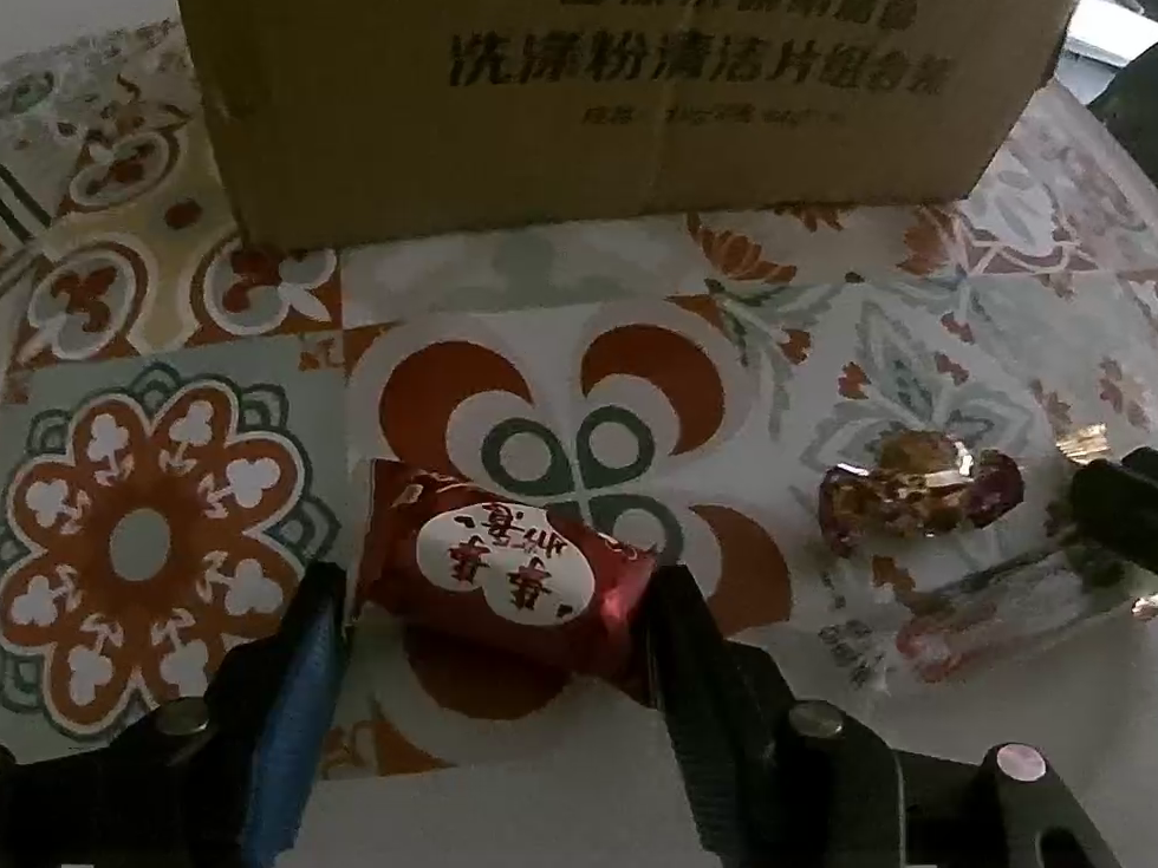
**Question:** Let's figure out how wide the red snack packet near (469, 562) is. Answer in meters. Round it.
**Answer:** Maybe 0.02m.

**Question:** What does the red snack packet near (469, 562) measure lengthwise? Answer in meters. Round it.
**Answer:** About 0.04m.

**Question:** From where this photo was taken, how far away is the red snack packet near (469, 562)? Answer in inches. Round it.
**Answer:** Looks like 4in.

